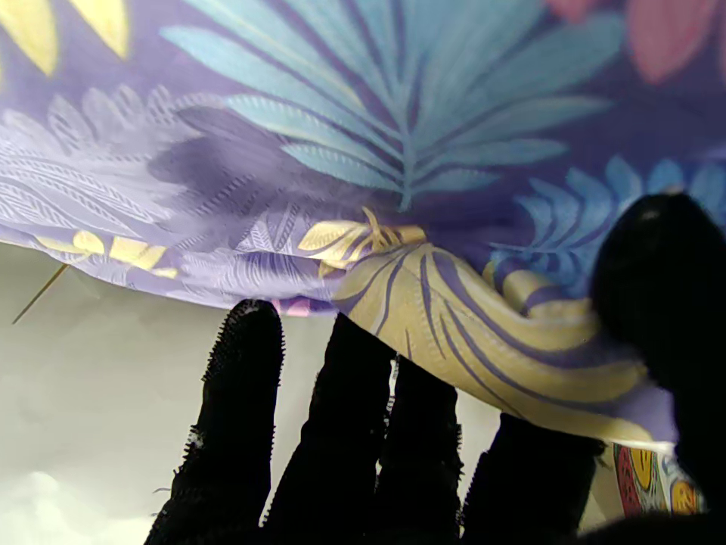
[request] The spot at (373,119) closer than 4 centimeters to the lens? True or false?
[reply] false
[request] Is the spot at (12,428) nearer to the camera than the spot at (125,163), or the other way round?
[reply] the spot at (125,163)
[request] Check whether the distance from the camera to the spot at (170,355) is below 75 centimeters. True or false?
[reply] true
